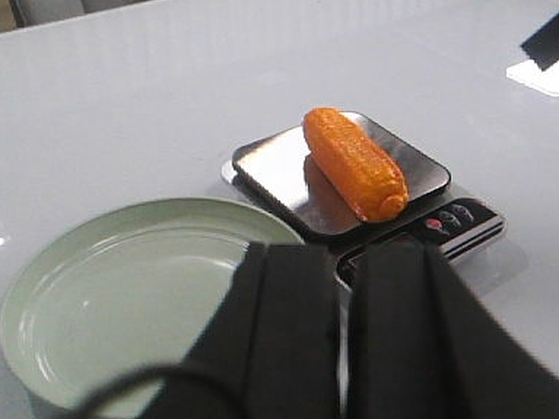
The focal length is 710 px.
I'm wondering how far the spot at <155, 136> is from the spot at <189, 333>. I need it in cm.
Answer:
27.2
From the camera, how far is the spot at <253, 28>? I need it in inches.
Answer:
35.7
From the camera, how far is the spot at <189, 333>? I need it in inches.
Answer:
18.8
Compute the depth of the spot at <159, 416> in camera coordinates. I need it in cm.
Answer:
7.5
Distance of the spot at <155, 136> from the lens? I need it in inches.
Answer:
27.4
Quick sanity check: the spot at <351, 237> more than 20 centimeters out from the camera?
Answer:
Yes
